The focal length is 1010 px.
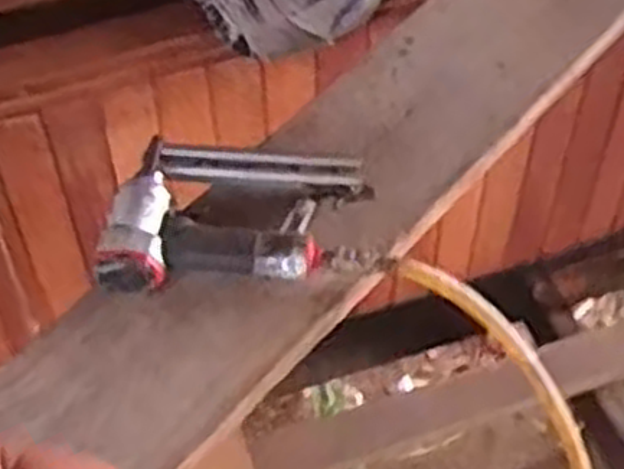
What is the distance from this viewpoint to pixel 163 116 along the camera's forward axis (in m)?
1.181

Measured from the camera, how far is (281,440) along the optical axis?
1.571 m

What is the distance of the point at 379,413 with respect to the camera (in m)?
1.571

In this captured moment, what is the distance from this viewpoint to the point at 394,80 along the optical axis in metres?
1.060

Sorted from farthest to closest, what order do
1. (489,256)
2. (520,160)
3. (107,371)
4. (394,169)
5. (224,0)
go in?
(489,256)
(520,160)
(224,0)
(394,169)
(107,371)

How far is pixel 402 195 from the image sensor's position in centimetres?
96.2

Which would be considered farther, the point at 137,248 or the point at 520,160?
the point at 520,160

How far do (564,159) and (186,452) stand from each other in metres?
0.974

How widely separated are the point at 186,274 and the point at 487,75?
38.7 centimetres

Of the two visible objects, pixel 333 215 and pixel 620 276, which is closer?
pixel 333 215

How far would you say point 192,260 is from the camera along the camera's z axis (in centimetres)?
89.2

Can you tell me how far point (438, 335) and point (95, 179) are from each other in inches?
29.23

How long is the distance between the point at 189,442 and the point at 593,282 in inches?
48.92

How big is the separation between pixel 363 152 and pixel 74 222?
16.76 inches

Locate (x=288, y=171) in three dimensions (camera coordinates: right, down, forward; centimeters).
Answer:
(-2.2, -6.0, 95.5)

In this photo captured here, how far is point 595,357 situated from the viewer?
1652 millimetres

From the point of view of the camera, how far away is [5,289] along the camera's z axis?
1.276 metres

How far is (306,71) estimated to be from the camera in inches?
47.10

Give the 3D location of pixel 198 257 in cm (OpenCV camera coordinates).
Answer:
(-10.1, 2.0, 89.0)

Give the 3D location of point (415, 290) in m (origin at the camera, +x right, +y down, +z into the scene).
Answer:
(0.168, 0.091, 1.670)

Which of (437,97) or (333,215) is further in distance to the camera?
(437,97)

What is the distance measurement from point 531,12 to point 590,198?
0.635 metres

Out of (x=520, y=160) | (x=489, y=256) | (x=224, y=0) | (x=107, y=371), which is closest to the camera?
(x=107, y=371)
